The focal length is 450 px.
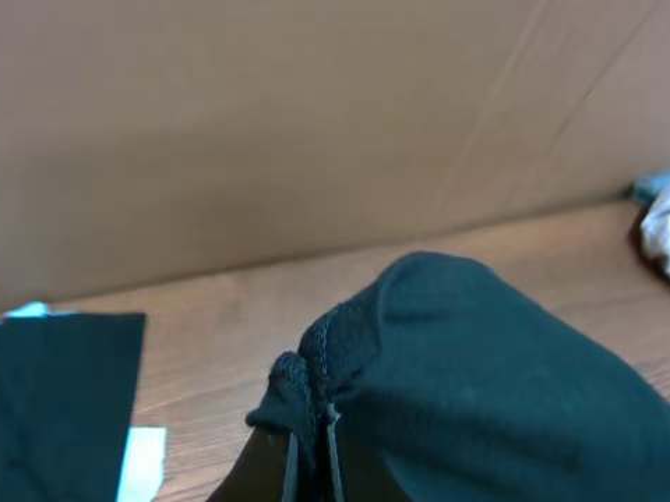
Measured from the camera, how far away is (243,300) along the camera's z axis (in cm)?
63.2

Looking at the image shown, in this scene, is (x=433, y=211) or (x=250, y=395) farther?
(x=433, y=211)

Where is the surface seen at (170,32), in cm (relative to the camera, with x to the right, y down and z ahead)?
(-11.9, -15.8, 32.1)

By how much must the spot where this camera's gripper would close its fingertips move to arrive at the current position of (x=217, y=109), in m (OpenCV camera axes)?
(-0.100, -0.159, 0.300)

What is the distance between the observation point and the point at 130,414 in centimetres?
52.9

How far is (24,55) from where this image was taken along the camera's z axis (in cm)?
30.7

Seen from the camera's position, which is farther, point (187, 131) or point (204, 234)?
point (204, 234)

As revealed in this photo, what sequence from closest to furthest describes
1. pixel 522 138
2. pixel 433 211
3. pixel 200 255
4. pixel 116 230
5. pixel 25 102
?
pixel 25 102, pixel 116 230, pixel 522 138, pixel 200 255, pixel 433 211

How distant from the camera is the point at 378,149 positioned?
499 mm

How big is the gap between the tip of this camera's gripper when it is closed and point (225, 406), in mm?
497

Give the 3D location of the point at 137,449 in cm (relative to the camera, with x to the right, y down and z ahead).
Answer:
(-22.8, 22.9, 50.9)

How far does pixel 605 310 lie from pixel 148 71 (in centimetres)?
65.4

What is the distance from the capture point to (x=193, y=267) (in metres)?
0.621

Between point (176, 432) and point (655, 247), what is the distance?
70.3 centimetres

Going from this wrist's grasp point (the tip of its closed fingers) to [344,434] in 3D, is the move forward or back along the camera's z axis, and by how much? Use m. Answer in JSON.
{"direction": "back", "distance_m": 0.022}

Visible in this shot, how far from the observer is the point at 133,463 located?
1.640 ft

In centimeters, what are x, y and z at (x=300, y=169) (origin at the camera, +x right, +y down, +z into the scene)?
(-3.8, -8.9, 49.6)

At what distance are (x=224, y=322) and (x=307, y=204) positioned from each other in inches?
7.95

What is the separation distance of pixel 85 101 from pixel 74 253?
23.8 centimetres

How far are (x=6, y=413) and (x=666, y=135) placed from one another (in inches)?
36.21

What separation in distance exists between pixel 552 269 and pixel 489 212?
0.127m

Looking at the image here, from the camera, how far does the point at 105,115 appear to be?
0.370 m

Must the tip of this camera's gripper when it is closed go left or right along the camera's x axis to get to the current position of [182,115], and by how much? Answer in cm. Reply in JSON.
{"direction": "left", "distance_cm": 12.9}

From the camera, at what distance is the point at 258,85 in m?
0.383

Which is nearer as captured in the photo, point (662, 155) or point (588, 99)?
point (588, 99)

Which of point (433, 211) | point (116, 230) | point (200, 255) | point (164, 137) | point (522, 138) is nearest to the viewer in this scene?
point (164, 137)

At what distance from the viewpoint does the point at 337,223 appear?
0.612 metres
